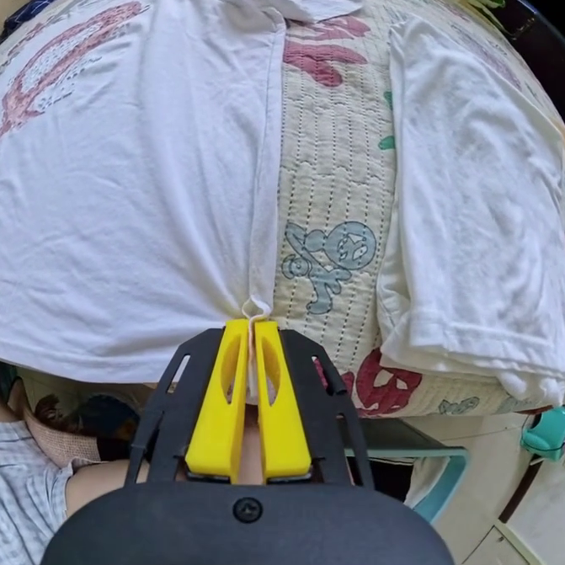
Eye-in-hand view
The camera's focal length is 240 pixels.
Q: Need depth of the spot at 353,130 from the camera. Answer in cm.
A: Around 21.7cm
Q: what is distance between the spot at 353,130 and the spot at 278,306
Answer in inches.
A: Around 7.5in
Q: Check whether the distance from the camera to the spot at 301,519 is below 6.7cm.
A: Yes
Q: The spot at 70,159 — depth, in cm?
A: Around 17.2cm
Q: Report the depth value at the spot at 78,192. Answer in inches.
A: Around 6.8in
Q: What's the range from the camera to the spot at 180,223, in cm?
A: Around 18.6cm
